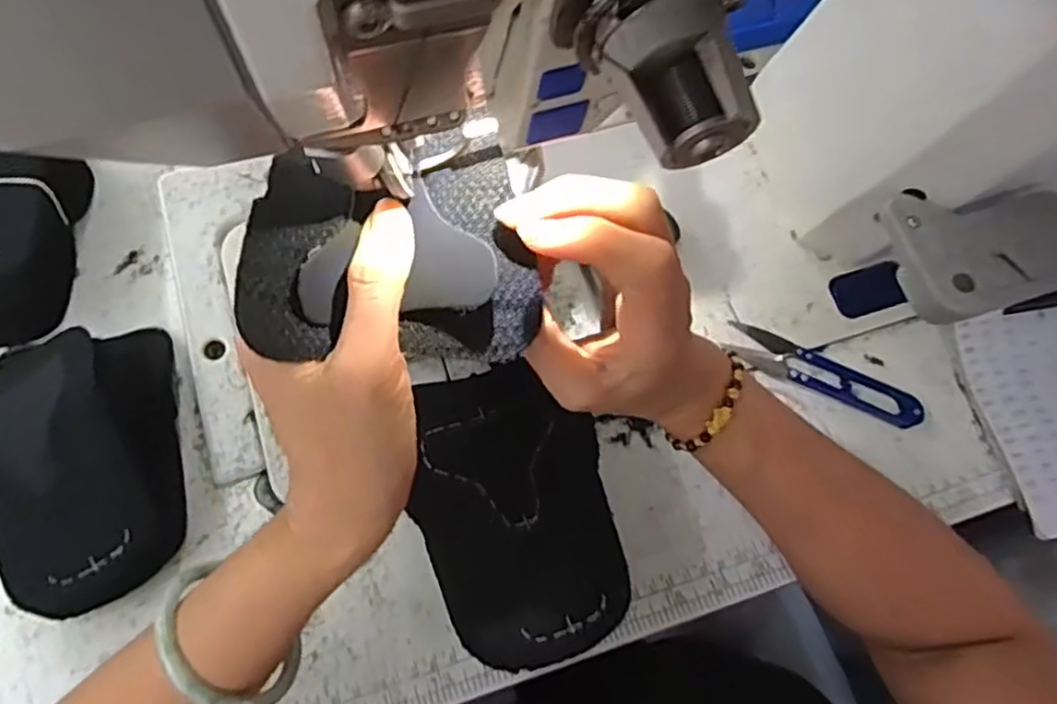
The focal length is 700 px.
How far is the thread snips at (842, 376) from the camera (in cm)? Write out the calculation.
Edge pixels: (730, 325), (924, 411)
Real size ≈ 13.0 cm
Size in the image = sqrt((924 - 730)^2 + (411 - 325)^2) = 212 px
Depth = focal length * real size / size in the image = 700 * 13.0 / 212 = 42.9 cm
